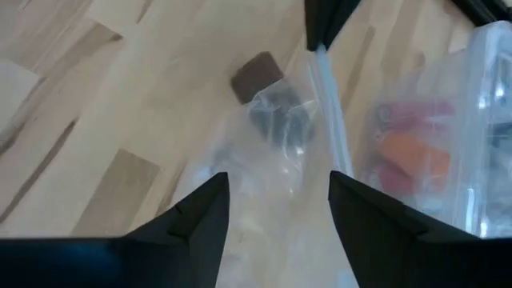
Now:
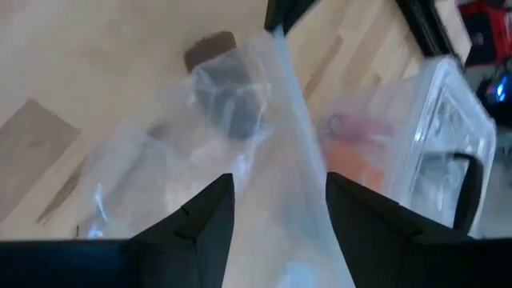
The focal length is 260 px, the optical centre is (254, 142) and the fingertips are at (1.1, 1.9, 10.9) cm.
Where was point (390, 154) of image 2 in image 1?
[453, 133]
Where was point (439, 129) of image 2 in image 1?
[506, 95]
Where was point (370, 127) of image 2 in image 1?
[422, 109]
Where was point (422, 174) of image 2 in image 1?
[496, 146]
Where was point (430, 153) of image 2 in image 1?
[500, 123]
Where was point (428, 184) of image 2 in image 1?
[505, 156]
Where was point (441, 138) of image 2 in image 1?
[510, 105]
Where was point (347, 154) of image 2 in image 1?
[403, 142]
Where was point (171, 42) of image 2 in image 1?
[218, 73]
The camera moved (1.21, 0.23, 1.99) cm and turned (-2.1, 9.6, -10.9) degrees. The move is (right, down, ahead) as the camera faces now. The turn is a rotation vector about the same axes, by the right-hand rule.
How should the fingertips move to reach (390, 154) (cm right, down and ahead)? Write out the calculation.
In image 1: (453, 133)
Lens distortion: small
With the camera's turn undone = (453, 133) rotated by (2.1, -9.6, 10.9) degrees = (391, 155)
Parallax in x = 391 - 390 = 1 px, too small to triangulate
Depth ≈ 28.1 cm
Right of the camera ≈ 14.9 cm
Down from the camera ≈ 1.4 cm
Offset = (right, down, depth) - fingertips = (14.9, 1.4, 28.1) - (1.1, 1.9, 10.9) = (13.8, -0.5, 17.2) cm
If I closed now, would that point be between the fingertips? no
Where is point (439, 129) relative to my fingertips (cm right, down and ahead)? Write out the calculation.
In image 1: (506, 95)
Lens distortion: small
With the camera's turn undone = (506, 95) rotated by (2.1, -9.6, 10.9) degrees = (438, 131)
Parallax in y = 131 - 129 = 2 px, too small to triangulate
Depth ≈ 27.3 cm
Right of the camera ≈ 19.8 cm
Down from the camera ≈ -1.4 cm
Offset = (right, down, depth) - fingertips = (19.8, -1.4, 27.3) - (1.1, 1.9, 10.9) = (18.7, -3.3, 16.4) cm
If I closed now, would that point be between the fingertips? no
